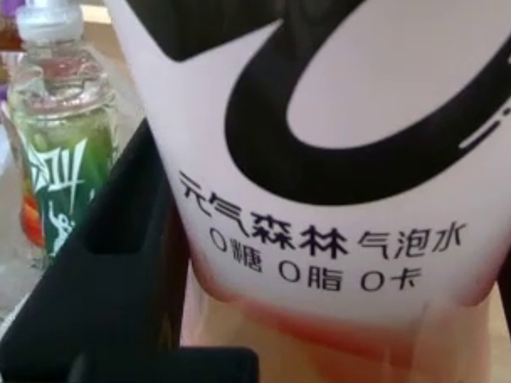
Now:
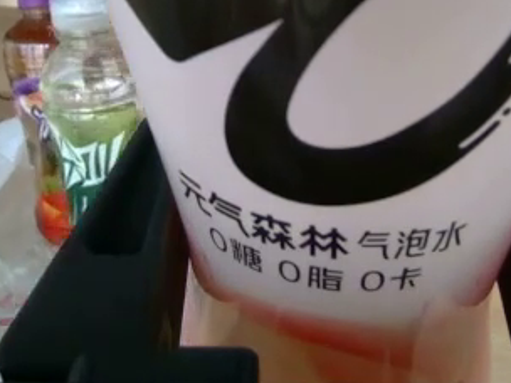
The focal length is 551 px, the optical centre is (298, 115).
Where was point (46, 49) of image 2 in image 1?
[23, 57]
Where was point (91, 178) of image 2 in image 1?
[55, 183]
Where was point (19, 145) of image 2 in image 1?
[8, 147]
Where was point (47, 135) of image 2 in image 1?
[21, 139]
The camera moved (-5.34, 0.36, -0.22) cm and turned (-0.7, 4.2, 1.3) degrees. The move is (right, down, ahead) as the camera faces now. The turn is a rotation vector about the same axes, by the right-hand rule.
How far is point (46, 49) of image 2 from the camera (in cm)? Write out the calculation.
Match in image 1: (23, 57)
Lens distortion: small
With the camera's turn undone = (23, 57) rotated by (0.7, -4.2, -1.3) degrees = (-31, 55)
Disparity in x = -31 - 46 = -77 px
Pixels from centre = -31 - 298 = -329 px
Depth = (focal length * move right - pixels from centre * move ahead) / disparity = (551 * (-5.34) - (-329) * (-0.22)) / (-77) = (-2942.34 - 72.38) / (-77) = -3014.72 / (-77) = 39.2 cm
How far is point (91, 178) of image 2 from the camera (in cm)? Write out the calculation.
Match in image 1: (55, 183)
Lens distortion: small
With the camera's turn undone = (55, 183) rotated by (0.7, -4.2, -1.3) degrees = (7, 185)
Disparity in x = 7 - 91 = -84 px
Pixels from centre = 7 - 298 = -291 px
Depth = (focal length * move right - pixels from centre * move ahead) / disparity = (551 * (-5.34) - (-291) * (-0.22)) / (-84) = (-2942.34 - 64.02) / (-84) = -3006.36 / (-84) = 35.8 cm
